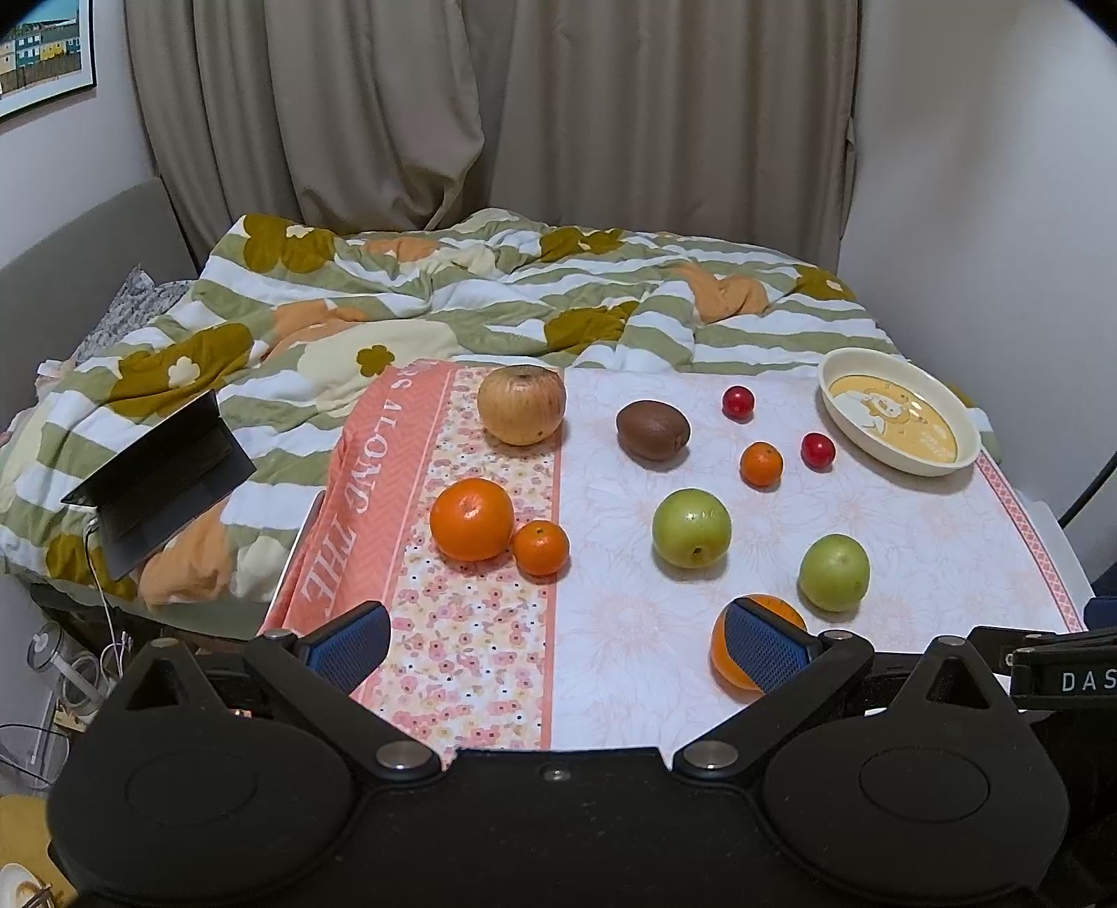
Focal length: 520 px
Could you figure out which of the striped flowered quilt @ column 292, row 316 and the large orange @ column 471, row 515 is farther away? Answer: The striped flowered quilt lies farther out.
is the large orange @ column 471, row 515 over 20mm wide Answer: yes
